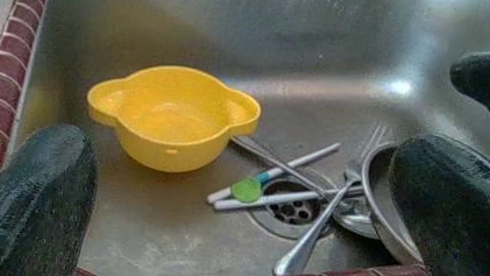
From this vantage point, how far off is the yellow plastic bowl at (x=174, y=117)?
40.7 centimeters
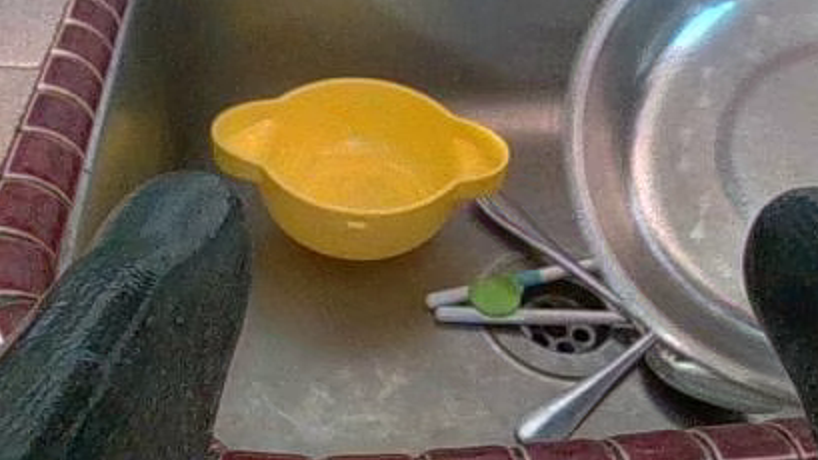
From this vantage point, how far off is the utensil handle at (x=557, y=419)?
35.6 centimeters
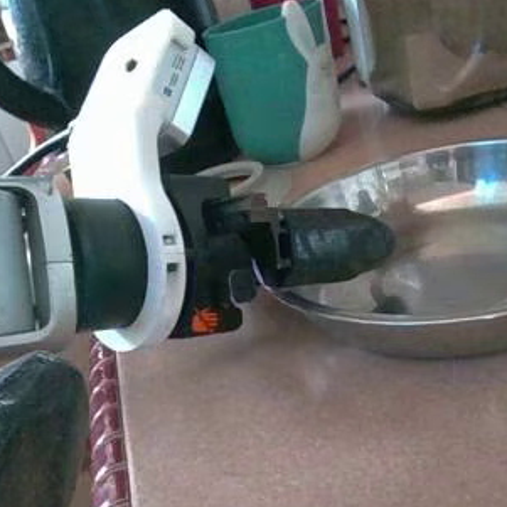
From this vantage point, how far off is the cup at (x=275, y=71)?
43.0 centimeters
